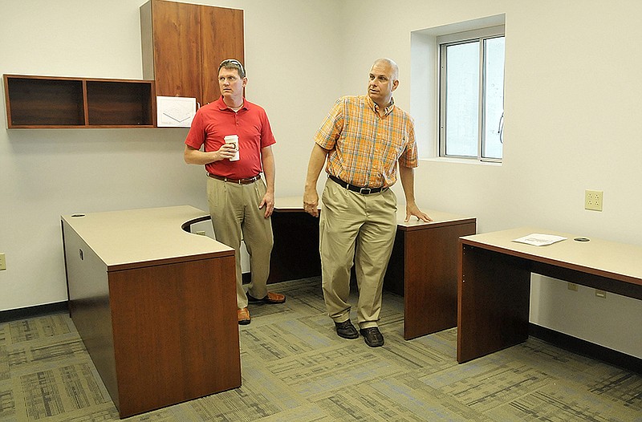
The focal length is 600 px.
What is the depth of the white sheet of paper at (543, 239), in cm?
303.9
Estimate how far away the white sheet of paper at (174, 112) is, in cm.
399.4
